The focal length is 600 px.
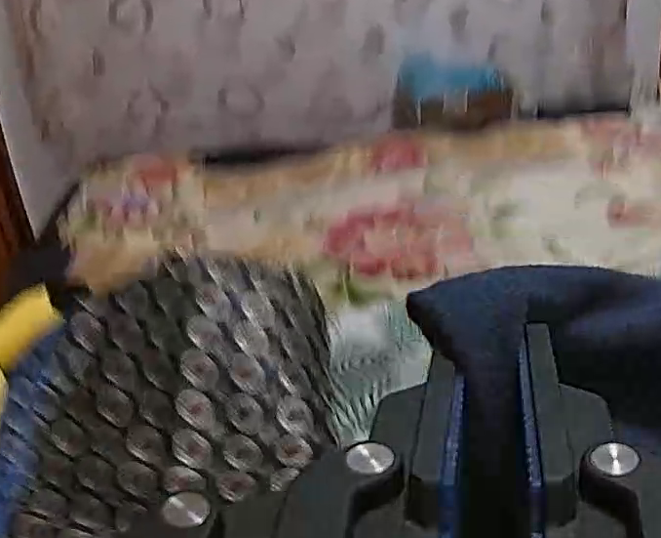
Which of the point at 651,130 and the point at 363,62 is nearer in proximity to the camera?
the point at 651,130

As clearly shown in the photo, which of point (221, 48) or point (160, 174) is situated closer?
point (160, 174)

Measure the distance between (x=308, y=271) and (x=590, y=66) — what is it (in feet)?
4.937

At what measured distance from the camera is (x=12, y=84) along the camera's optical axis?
6.053 ft

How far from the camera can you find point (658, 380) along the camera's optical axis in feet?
0.445

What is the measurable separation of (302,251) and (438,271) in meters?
0.246

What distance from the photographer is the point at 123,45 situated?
1.810 meters

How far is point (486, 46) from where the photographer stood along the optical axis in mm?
1885

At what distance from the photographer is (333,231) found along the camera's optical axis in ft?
3.597

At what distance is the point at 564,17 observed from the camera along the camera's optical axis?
1816 millimetres

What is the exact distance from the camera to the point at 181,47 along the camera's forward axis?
1.830m

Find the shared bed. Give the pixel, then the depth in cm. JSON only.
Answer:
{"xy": [500, 211], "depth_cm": 108.4}

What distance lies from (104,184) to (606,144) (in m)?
1.140

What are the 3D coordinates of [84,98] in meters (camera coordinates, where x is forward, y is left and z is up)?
(1.889, 0.876, 0.536)

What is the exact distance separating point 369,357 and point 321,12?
1.443m

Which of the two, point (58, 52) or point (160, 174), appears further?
point (58, 52)

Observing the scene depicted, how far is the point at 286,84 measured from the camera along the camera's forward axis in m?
1.921

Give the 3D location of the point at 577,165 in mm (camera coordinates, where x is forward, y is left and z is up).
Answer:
(1188, -524, 218)
